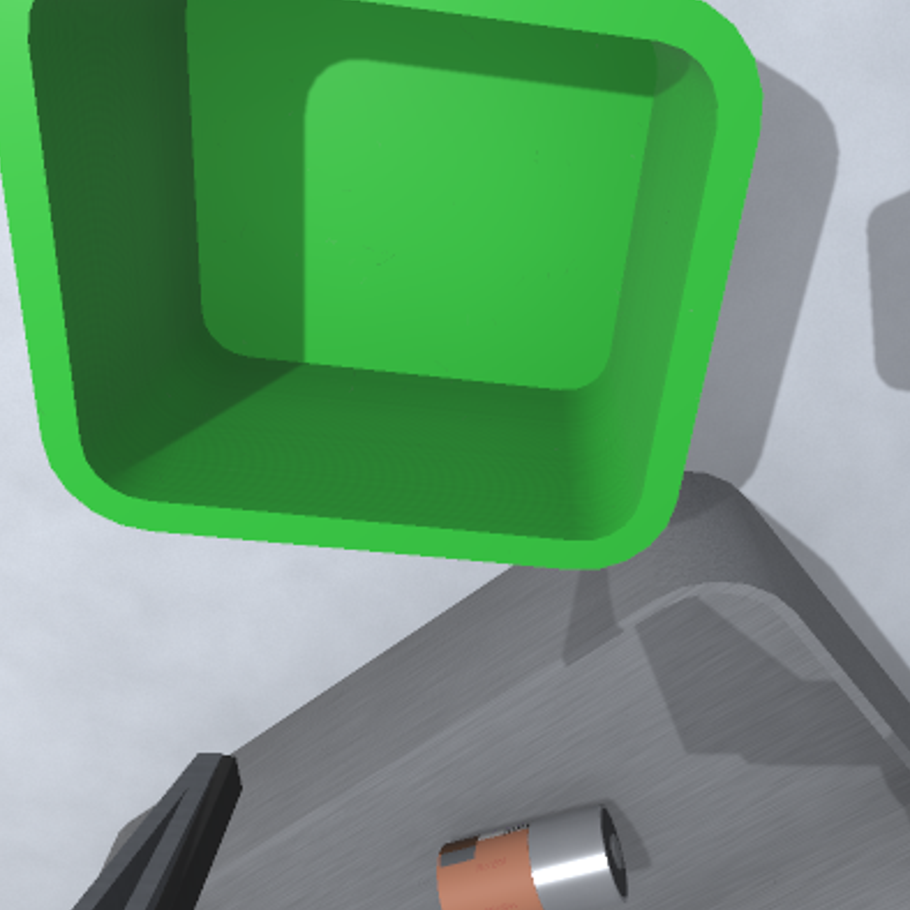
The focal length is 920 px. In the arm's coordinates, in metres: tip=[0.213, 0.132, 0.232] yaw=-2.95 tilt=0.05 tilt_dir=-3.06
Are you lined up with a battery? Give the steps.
Battery: at (532, 874)
Spot straight below the gripper: (573, 337)
Gap right in the picture ≈ -0.011 m
Gap up in the picture ≈ -0.182 m
Picture right, in the arm's axes = (cos(yaw), sin(yaw)) = (cos(-2.95), sin(-2.95)) = (-0.982, -0.190)
Picture up, in the arm's axes = (-sin(yaw), cos(yaw)) = (0.190, -0.982)
Move = gap right × picture right + gap up × picture up = -0.011 × (-0.982, -0.190) + (-0.182) × (0.190, -0.982) = (-0.024, 0.181) m
Target = tip + move = (0.213, 0.132) + (-0.024, 0.181) = (0.189, 0.313) m
Length of the move = √((-0.024)² + 0.181²) = 0.183 m
Lined up (within 0.02 m)? 0.183 ≥ 0.02, so no
